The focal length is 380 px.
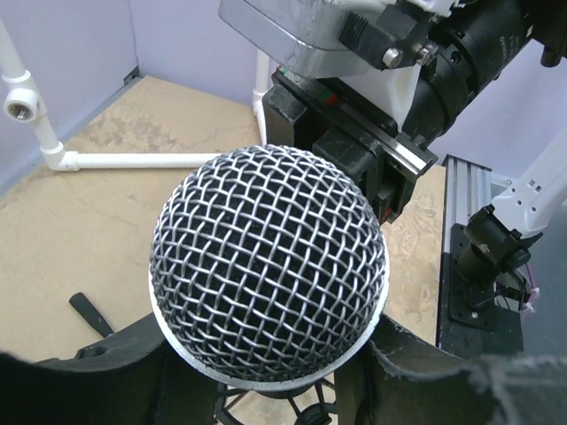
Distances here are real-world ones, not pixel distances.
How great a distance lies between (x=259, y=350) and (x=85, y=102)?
0.84 meters

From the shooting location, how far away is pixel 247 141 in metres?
0.78

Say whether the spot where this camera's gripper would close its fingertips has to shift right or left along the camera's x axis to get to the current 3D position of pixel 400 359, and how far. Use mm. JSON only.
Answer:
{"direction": "right", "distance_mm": 23}

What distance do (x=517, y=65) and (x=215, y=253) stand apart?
0.76m

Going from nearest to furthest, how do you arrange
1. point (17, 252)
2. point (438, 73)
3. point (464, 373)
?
point (464, 373) < point (438, 73) < point (17, 252)

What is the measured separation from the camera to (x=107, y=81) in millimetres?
820

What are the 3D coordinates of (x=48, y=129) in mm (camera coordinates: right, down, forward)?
(-364, -128, 602)

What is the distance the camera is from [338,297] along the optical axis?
72mm

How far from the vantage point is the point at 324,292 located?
0.232 ft

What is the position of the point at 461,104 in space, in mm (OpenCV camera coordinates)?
(89, -54, 187)

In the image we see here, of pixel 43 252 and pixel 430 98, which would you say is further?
pixel 43 252

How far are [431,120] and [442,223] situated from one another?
56.1cm

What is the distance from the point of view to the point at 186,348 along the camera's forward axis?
77 mm

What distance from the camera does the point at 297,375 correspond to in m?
0.08

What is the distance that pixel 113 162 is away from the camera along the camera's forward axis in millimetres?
663

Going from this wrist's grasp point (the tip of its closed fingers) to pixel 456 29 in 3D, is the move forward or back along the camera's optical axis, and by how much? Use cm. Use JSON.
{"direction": "forward", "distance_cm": 2.7}

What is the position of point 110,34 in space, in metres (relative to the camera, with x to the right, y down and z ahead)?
(-0.349, -0.360, 0.781)

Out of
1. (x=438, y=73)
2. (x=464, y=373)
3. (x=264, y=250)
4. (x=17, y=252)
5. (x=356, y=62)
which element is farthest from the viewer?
(x=17, y=252)

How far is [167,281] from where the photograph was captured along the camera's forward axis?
2.92 inches

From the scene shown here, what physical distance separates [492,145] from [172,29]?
0.71 meters

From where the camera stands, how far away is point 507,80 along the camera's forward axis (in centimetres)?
66.8

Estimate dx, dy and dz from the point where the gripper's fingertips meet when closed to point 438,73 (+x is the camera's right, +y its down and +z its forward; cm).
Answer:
(7.3, -9.0, 2.5)

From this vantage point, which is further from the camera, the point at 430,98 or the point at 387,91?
the point at 430,98

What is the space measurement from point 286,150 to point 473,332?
0.57 m

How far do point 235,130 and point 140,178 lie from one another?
22.0 cm

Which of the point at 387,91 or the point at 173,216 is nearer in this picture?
the point at 173,216

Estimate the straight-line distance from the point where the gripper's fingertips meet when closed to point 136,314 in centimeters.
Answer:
42.7
